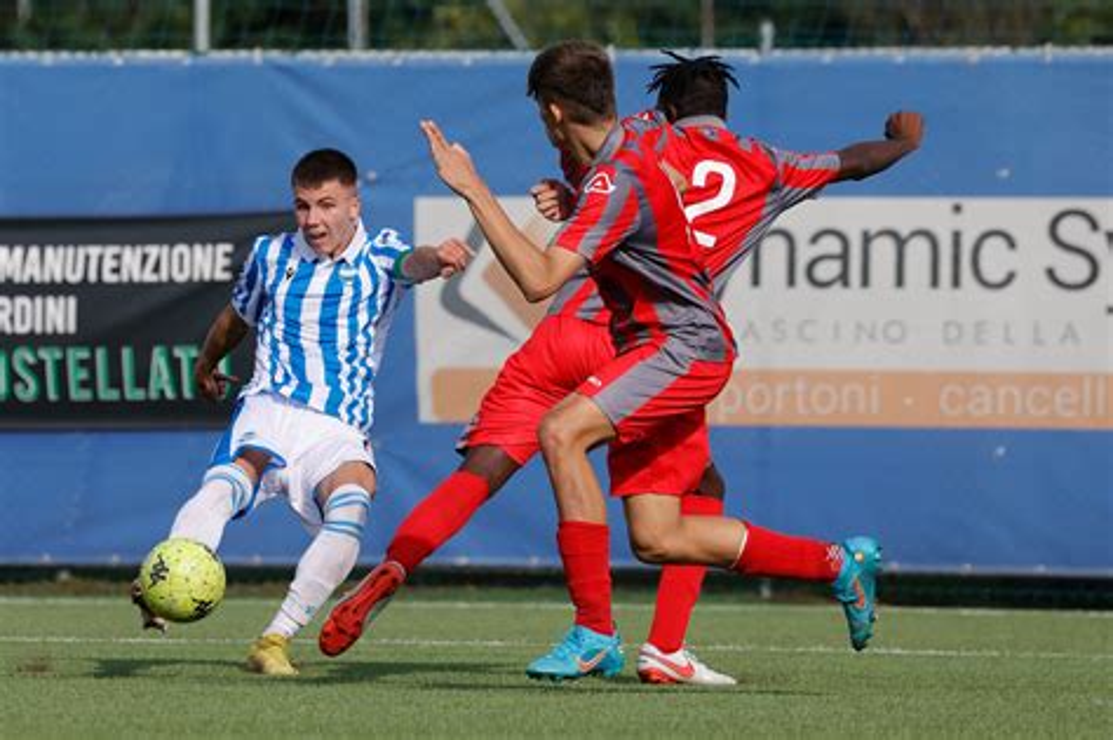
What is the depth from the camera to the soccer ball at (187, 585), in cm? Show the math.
Opposite edges: (137, 580), (226, 580)
Actual size across the view ≈ 27.5 cm
Size in the image = 226 - 137 = 89 px
Focal length ≈ 5210 px
Depth = focal length × actual size / size in the image = 5210 × 27.5 / 89 = 1609.8 cm
